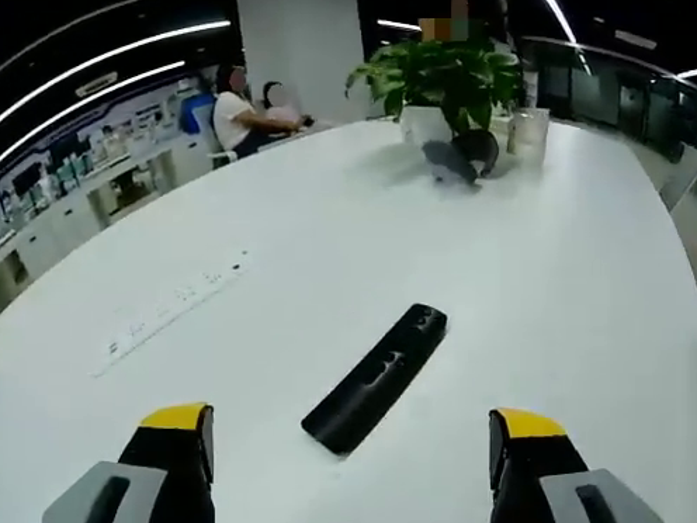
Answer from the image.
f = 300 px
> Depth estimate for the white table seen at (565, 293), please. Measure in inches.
10.0 inches from the camera.
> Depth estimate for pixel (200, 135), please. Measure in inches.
79.9 inches from the camera.
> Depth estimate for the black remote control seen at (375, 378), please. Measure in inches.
8.1 inches from the camera.
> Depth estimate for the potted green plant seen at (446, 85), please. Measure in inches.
18.8 inches from the camera.
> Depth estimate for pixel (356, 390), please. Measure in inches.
7.9 inches from the camera.
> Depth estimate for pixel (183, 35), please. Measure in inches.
112.8 inches from the camera.
